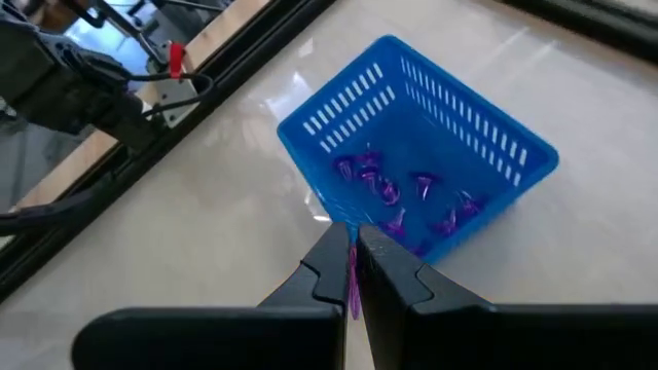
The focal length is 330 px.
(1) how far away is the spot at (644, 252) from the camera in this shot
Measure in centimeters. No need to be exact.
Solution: 18 cm.
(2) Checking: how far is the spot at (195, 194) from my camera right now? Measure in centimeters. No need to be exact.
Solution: 36 cm.
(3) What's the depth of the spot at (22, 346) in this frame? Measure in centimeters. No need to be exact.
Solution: 39 cm.
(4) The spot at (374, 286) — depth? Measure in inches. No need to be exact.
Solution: 3 in.
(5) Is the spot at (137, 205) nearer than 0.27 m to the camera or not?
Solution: No.
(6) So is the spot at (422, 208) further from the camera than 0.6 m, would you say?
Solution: No.
